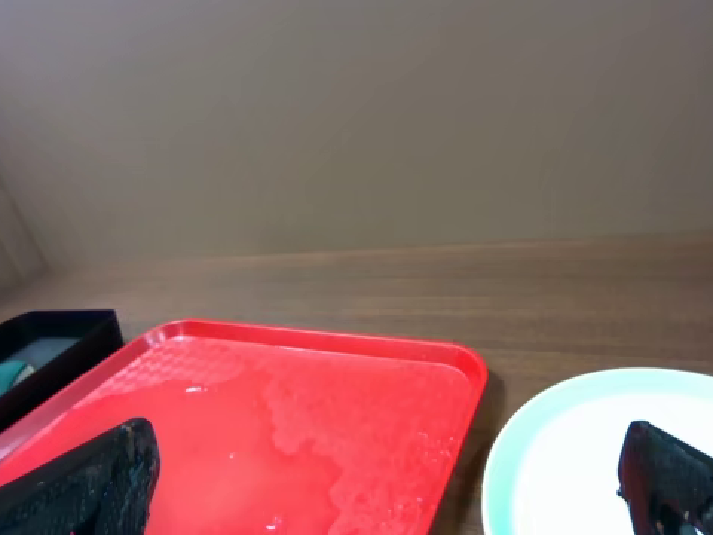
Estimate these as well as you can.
pixel x=600, y=152 camera distance: 52.7 cm
pixel x=664, y=413 camera distance: 29.0 cm
pixel x=152, y=100 camera distance: 71.5 cm
pixel x=568, y=80 camera distance: 50.6 cm
pixel x=173, y=419 camera distance: 43.3 cm
pixel x=143, y=445 camera distance: 9.3 cm
depth of pixel x=321, y=46: 58.8 cm
